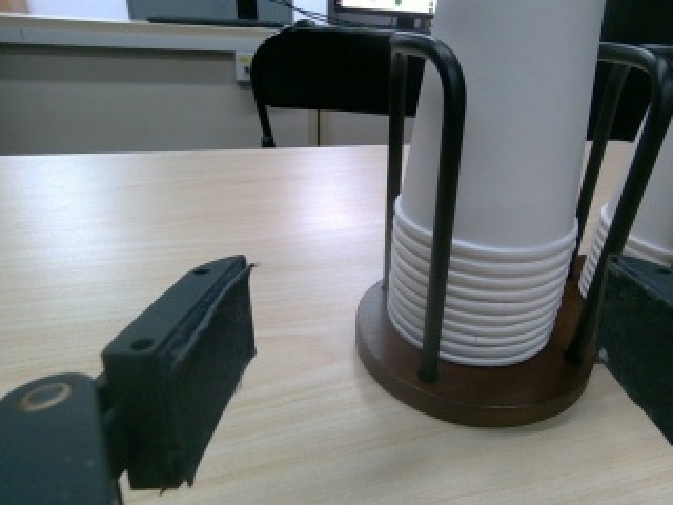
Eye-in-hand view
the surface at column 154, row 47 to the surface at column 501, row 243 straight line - 146.9 cm.
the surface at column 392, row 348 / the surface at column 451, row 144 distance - 9.3 cm.
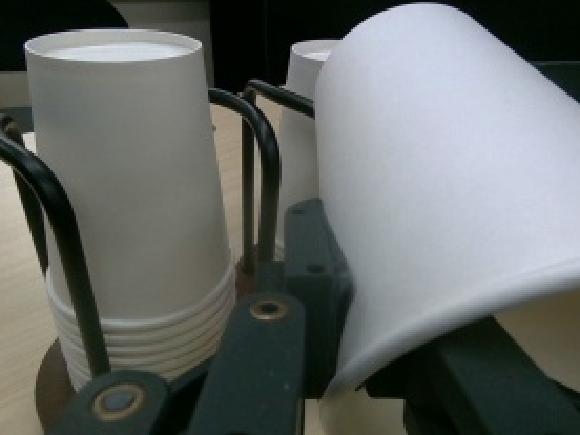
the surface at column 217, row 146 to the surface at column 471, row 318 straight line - 42.8 cm.
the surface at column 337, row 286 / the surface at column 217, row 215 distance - 10.5 cm.
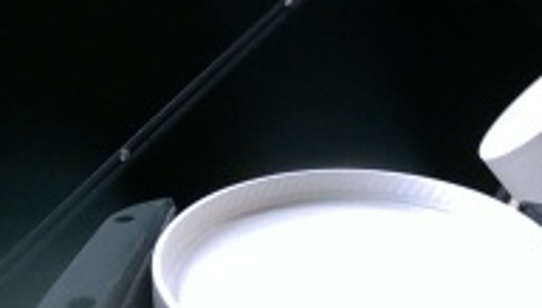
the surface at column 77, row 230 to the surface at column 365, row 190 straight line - 114.5 cm.
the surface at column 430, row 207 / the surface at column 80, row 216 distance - 115.5 cm.
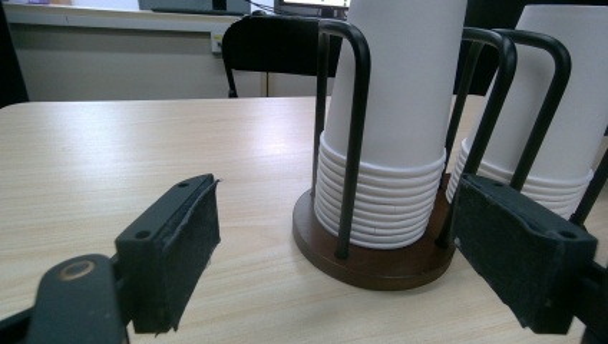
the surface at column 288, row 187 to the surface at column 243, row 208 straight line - 4.8 cm.
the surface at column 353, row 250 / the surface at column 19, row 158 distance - 31.1 cm.
